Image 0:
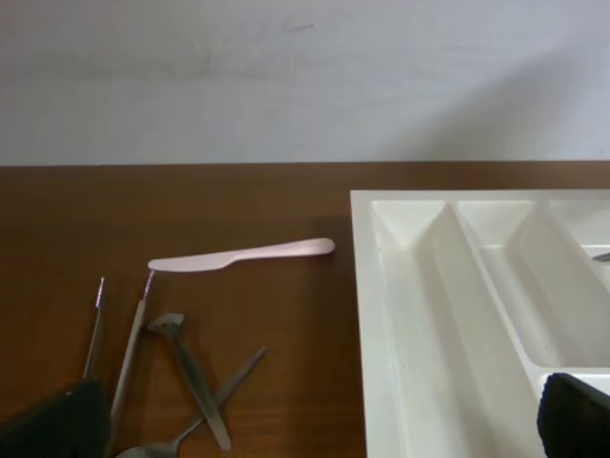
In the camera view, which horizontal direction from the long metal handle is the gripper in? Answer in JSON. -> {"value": "right"}
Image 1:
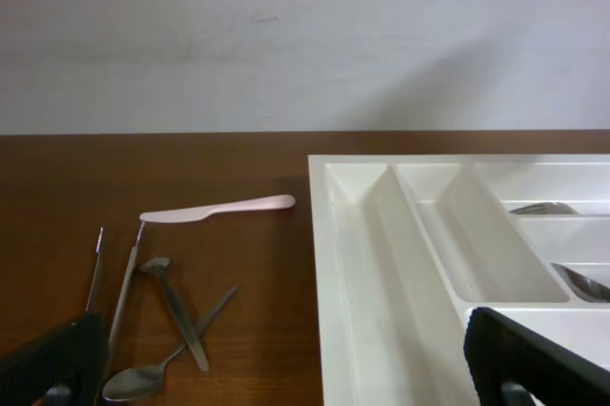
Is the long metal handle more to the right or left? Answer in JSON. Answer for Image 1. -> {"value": "left"}
